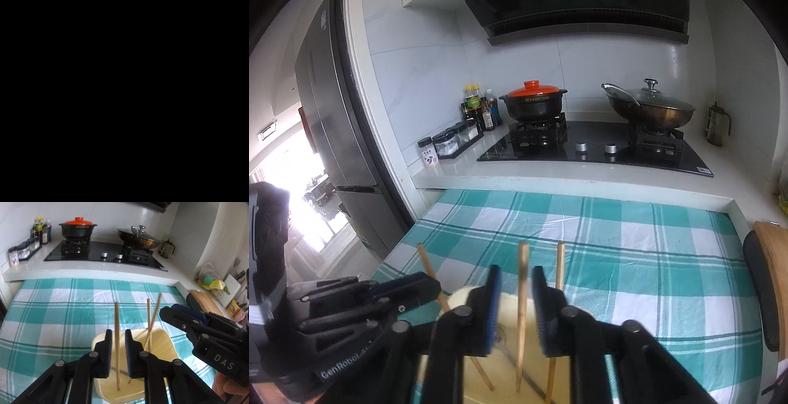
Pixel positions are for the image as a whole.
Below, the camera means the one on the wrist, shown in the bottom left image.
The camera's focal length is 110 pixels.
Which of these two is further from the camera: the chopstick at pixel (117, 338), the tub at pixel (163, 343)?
the tub
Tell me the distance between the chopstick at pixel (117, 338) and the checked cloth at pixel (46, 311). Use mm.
314 mm
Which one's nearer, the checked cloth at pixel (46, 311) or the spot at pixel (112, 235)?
the checked cloth at pixel (46, 311)
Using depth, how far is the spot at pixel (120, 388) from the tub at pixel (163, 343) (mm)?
154 mm
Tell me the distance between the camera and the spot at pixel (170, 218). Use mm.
818 mm
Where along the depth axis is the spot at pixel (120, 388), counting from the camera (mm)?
216 mm
